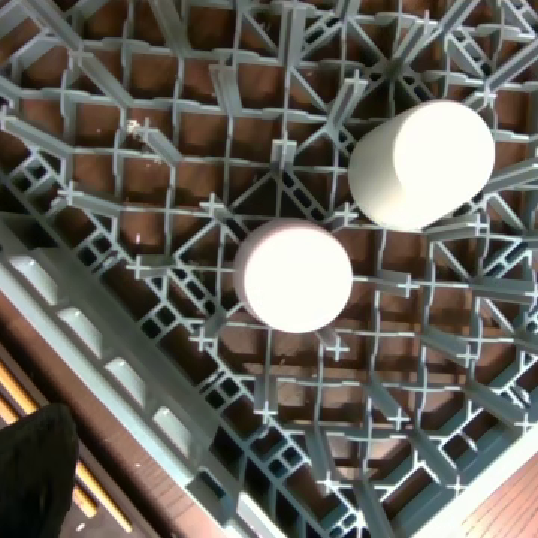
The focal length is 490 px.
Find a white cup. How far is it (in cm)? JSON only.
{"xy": [422, 159], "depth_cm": 25.8}
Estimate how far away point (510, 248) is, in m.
0.351
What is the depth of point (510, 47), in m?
0.351
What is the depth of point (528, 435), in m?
0.346
